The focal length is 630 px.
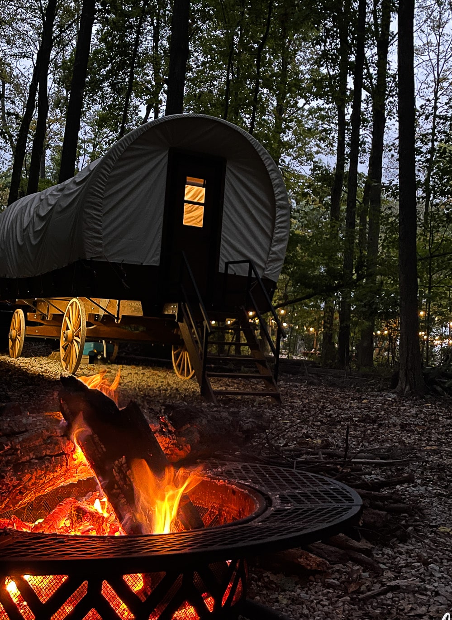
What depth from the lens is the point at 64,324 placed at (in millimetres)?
9901

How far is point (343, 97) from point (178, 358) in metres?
9.15

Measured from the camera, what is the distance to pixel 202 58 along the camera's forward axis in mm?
18580

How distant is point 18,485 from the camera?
2049 mm

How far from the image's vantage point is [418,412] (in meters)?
7.89

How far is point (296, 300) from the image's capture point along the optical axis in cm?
1356

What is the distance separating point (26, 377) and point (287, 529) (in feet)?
25.1

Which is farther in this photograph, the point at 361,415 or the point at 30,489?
the point at 361,415

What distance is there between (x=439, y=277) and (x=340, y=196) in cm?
350

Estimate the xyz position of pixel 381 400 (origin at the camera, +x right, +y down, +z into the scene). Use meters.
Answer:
(2.17, 1.25, 8.75)

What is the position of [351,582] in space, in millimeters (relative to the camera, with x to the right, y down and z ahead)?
(602, 1292, 3060)

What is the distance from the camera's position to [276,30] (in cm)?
1668

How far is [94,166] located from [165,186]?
3.32 ft

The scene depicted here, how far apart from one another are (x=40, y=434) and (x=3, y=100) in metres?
26.8

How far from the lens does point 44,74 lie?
60.2 feet

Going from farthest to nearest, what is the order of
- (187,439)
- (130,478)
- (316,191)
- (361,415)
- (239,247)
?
(316,191)
(239,247)
(361,415)
(187,439)
(130,478)

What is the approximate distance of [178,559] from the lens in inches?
62.5

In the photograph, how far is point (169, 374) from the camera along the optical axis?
10.4 m

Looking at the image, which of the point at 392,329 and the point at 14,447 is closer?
the point at 14,447

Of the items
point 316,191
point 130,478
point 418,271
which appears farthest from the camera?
point 316,191

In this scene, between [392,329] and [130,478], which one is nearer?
[130,478]

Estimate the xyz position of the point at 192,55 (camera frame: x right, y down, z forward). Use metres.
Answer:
(-1.04, -7.77, 18.69)

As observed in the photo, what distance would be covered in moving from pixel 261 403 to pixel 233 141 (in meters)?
3.90
